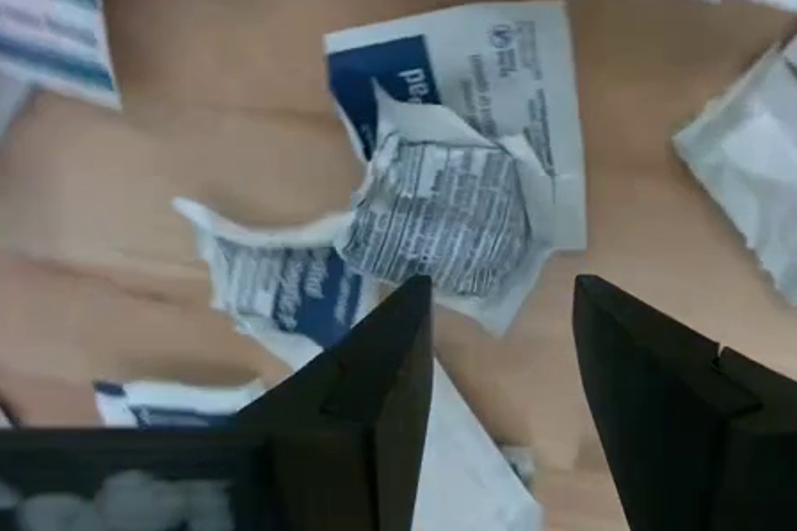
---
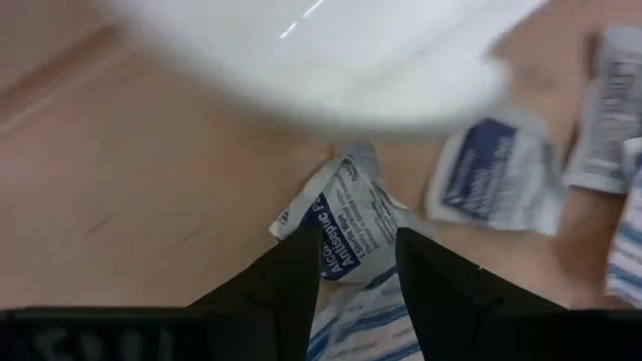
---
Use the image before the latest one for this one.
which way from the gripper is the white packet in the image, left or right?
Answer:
Right
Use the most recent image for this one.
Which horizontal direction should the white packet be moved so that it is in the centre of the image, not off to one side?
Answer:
Left
